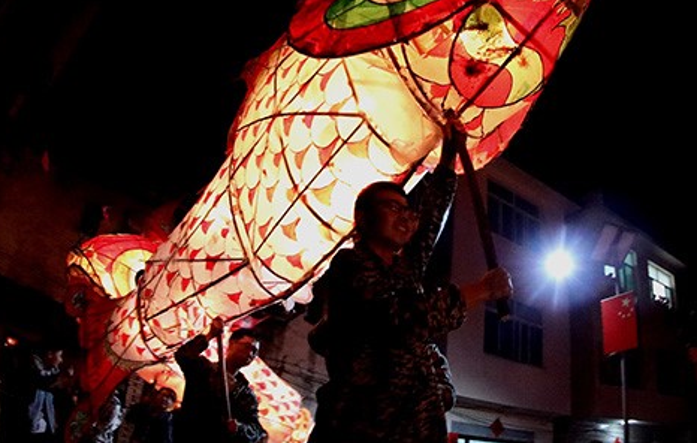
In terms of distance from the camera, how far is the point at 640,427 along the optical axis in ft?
81.5

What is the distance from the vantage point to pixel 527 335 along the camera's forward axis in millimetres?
22709

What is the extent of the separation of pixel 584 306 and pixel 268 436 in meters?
20.2

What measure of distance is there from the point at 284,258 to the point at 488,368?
18.4 metres

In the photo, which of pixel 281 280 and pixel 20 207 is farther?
pixel 20 207

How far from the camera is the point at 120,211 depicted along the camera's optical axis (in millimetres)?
15349

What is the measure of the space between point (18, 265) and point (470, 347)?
44.3 ft

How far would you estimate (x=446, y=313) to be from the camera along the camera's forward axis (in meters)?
2.70

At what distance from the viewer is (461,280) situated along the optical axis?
19.9m

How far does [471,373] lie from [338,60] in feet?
58.4

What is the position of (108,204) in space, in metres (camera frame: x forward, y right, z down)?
(15.17, -5.80, -0.42)

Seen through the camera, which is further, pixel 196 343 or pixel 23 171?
pixel 23 171

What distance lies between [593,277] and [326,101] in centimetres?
2428

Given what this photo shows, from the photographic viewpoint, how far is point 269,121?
379 centimetres

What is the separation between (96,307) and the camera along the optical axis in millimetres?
7858

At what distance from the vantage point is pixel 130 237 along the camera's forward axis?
7489mm

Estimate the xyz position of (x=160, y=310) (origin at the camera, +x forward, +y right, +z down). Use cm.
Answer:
(434, -131, 63)

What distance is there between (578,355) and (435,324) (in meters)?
23.7

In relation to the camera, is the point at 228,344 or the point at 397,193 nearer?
the point at 397,193

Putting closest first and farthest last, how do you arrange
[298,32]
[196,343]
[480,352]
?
1. [298,32]
2. [196,343]
3. [480,352]

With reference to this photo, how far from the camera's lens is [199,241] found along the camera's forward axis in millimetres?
4092

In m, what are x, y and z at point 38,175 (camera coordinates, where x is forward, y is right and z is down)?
(14.04, -6.86, -1.02)

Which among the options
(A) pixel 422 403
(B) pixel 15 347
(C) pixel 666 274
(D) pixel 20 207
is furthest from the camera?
(C) pixel 666 274
